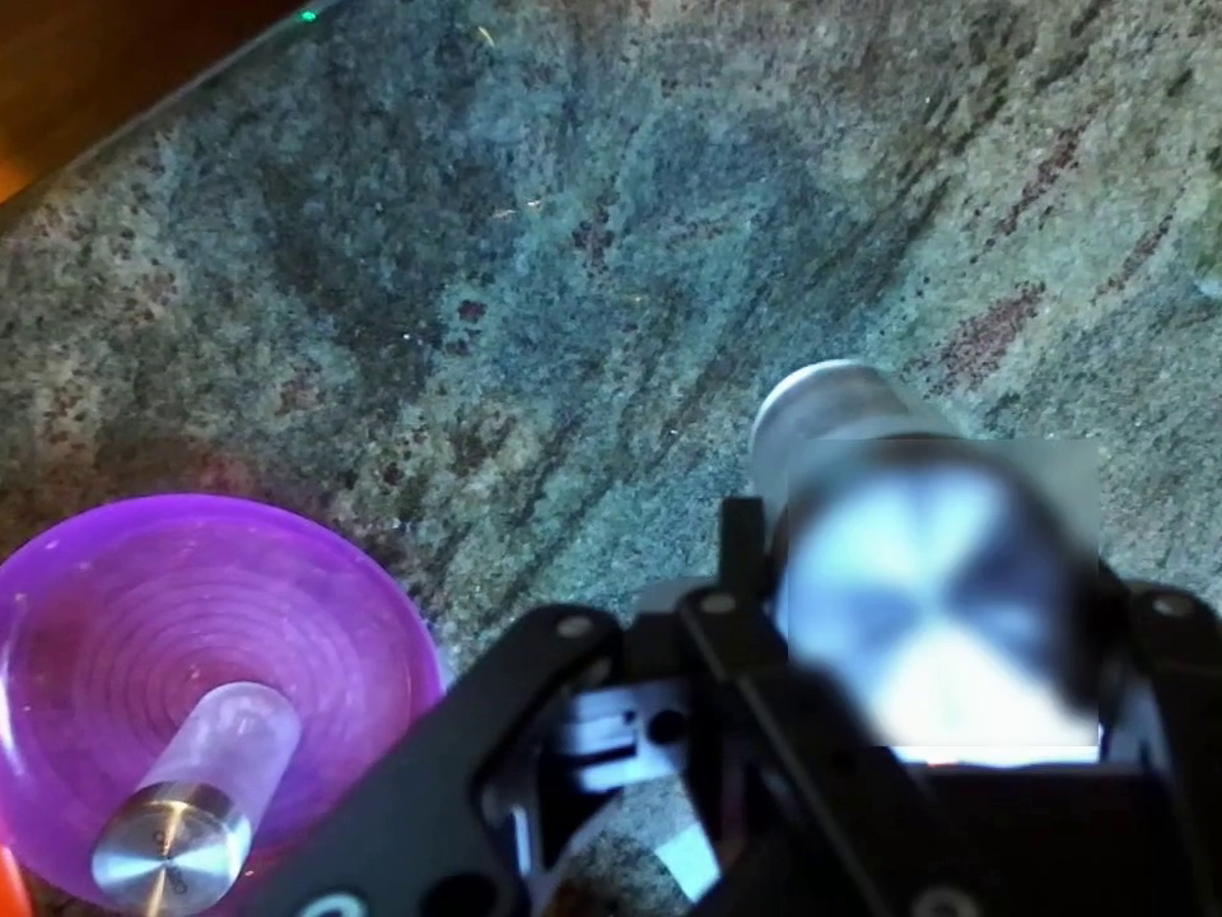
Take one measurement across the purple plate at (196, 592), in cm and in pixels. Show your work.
Actual span ≈ 18.0 cm
Opposite edges: (5, 843), (326, 528)
Span in pixels = √((326 − 5)² + (843 − 528)²) = 450 px
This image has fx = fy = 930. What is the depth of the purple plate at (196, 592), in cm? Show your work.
Depth = focal length × actual span / span in pixels = 930 × 18.0 / 450 = 37.2 cm
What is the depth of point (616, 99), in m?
0.367
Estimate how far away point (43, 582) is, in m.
0.359
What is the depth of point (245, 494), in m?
0.376
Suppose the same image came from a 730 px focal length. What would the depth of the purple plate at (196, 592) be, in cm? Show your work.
Depth = focal length × actual span / span in pixels = 730 × 18.0 / 450 = 29.2 cm
